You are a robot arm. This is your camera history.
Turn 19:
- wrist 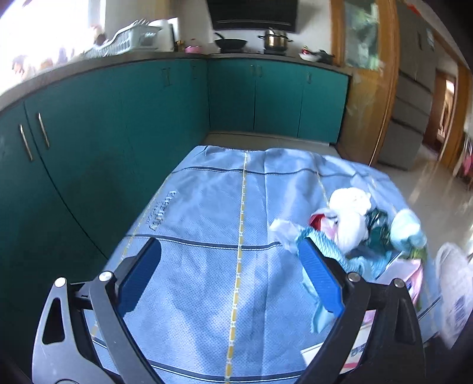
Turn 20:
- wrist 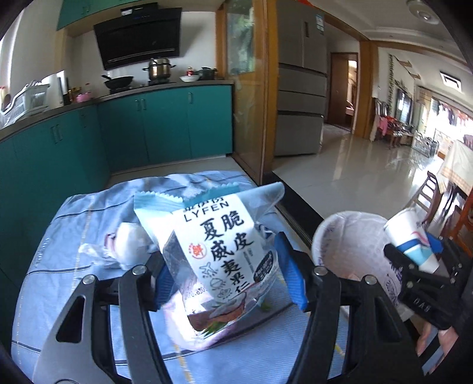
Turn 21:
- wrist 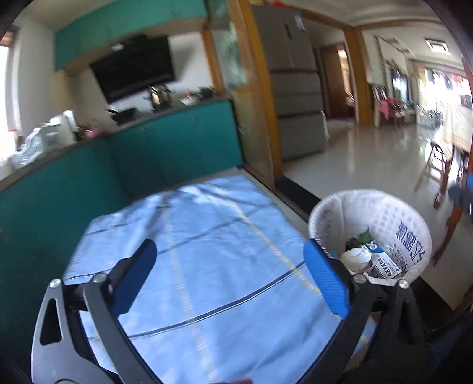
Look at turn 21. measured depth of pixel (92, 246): 358 mm
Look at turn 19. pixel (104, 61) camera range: 367 mm
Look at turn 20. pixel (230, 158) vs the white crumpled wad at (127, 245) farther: Pixel (230, 158)
